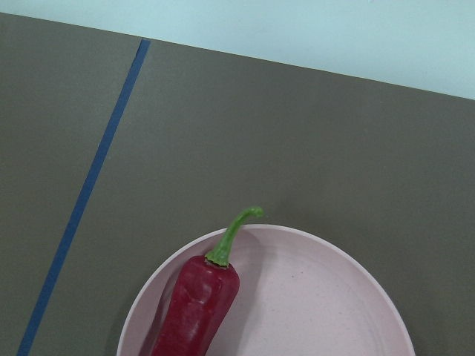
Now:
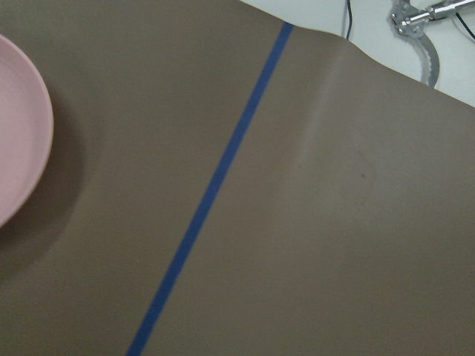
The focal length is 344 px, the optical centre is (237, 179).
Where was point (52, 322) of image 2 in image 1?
out of view
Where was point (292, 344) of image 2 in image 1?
out of view
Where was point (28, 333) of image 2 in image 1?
out of view
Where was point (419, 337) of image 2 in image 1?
out of view
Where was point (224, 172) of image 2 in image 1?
out of view
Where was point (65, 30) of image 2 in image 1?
[331, 174]
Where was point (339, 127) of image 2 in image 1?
out of view
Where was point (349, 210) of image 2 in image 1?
out of view
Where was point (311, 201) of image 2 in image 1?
out of view
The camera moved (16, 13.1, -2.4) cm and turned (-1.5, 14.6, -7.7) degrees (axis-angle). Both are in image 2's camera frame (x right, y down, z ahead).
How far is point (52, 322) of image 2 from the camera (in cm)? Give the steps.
In image 1: out of view, so can't triangulate
Estimated depth ≈ 26.1 cm
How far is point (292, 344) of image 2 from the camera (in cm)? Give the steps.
In image 1: out of view, so can't triangulate
Estimated depth ≈ 27.8 cm
